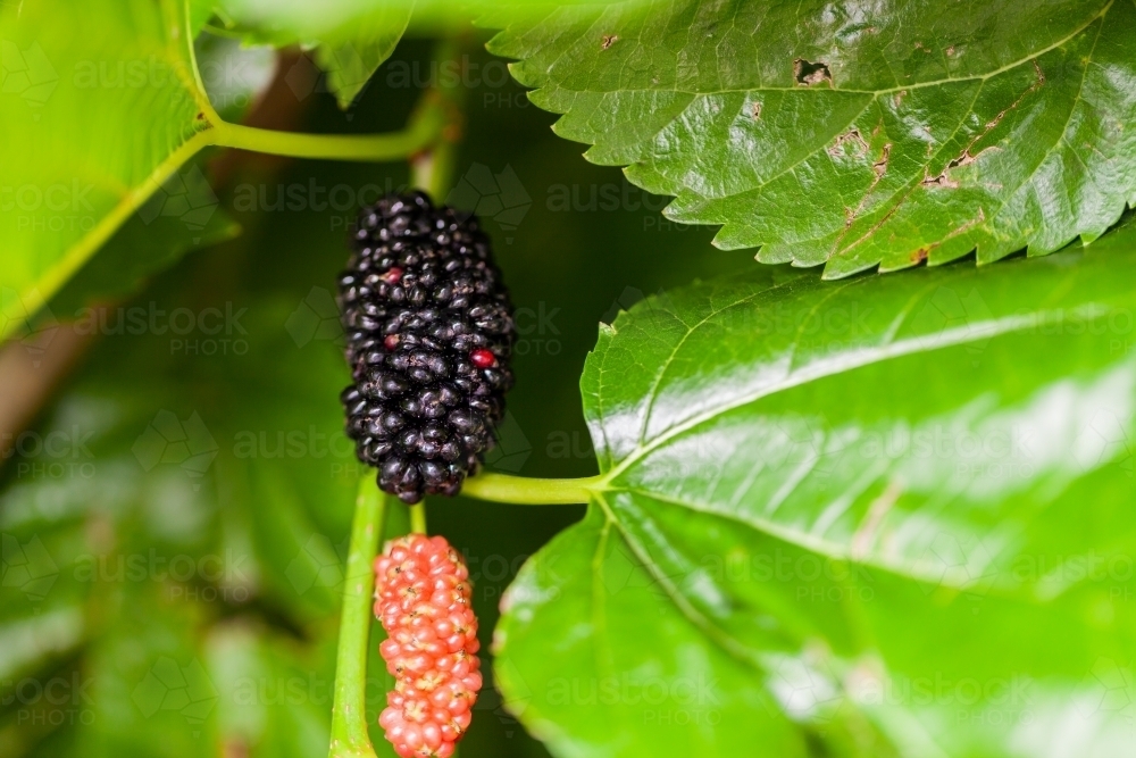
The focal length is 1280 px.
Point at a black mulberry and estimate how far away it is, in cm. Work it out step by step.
Position in the image: (423, 344)
Edges: (418, 192), (429, 492)
Size in the image = √((429 - 418)² + (492 - 192)²) = 300 px
Real size ≈ 2.5 cm
Distance from the camera = focal length × real size / size in the image = 1280 × 2.5 / 300 = 10.7 cm
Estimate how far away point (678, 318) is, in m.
0.104
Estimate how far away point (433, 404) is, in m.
0.104
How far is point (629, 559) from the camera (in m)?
0.103
